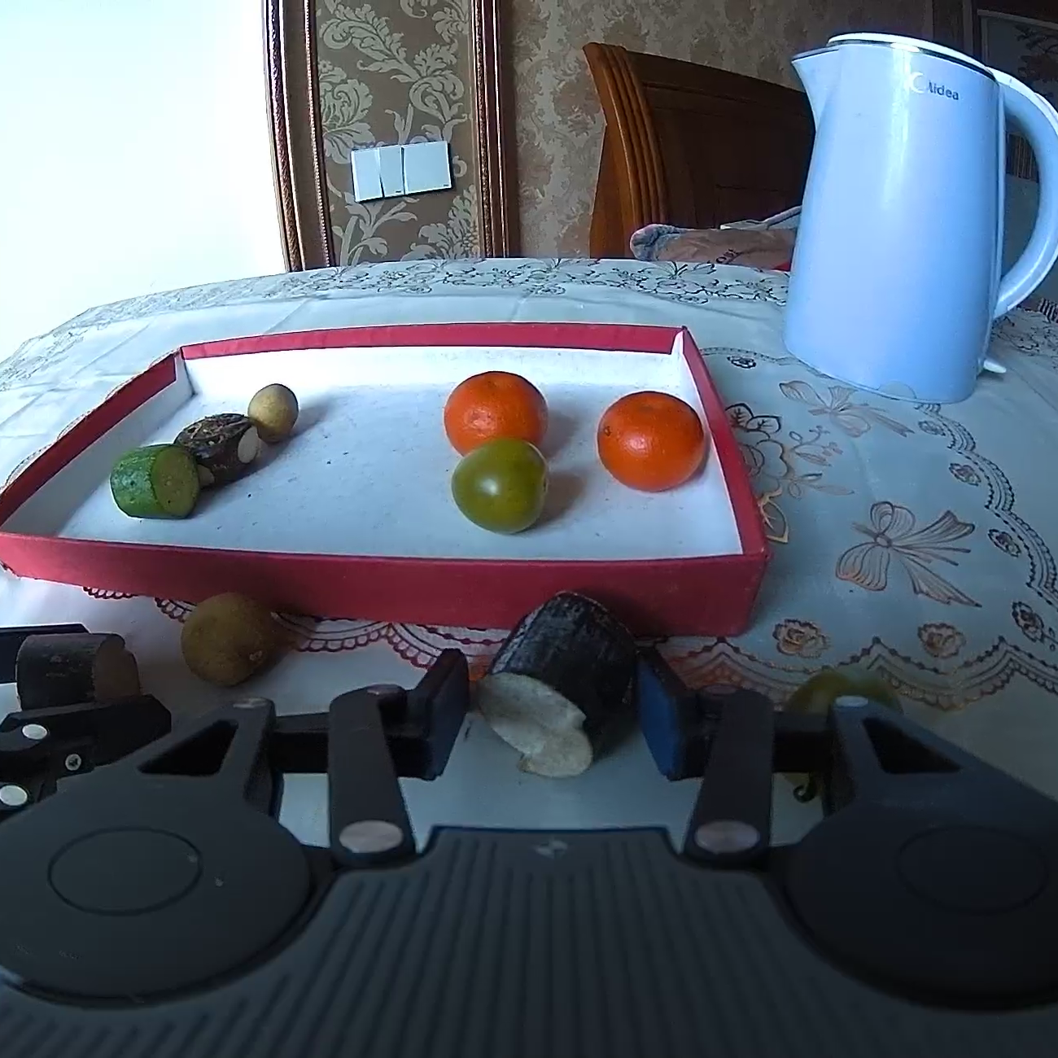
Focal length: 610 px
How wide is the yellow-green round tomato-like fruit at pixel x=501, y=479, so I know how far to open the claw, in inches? It's about 1.3in across.
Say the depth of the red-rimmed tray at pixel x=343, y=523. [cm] Looks like 23.0cm.
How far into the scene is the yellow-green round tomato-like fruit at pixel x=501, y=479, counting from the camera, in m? Estimated at 0.204m.
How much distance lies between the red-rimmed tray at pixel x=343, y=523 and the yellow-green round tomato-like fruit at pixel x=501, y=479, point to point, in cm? 7.1cm or so.
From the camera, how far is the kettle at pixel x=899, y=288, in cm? Around 30.2cm.
